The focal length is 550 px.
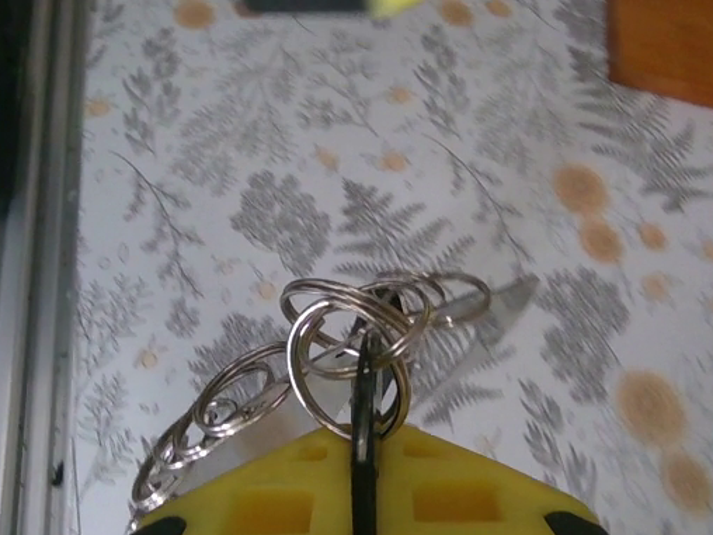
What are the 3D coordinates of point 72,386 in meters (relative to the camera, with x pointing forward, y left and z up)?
(0.277, 0.144, -0.060)

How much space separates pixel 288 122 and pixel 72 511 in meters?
0.250

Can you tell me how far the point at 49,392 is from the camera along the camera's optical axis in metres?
0.278

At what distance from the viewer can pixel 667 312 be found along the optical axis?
13.49 inches

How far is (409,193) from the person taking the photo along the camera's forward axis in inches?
13.87

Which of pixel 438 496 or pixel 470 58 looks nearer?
pixel 438 496

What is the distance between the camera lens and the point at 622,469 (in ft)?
0.979

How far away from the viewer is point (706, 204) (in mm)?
384

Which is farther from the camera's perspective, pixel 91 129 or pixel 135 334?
pixel 91 129

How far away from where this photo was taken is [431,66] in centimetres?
40.2

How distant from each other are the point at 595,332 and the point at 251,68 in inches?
11.22

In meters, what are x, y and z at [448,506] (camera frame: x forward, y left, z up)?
(0.073, -0.012, -0.031)

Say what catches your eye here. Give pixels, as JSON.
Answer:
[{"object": "keyring", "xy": [341, 336]}]

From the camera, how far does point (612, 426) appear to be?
0.307 m

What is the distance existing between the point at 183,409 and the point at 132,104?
200 millimetres

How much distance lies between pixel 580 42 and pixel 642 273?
20.4 cm

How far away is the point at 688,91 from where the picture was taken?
1.364ft

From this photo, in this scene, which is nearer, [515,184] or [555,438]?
[555,438]
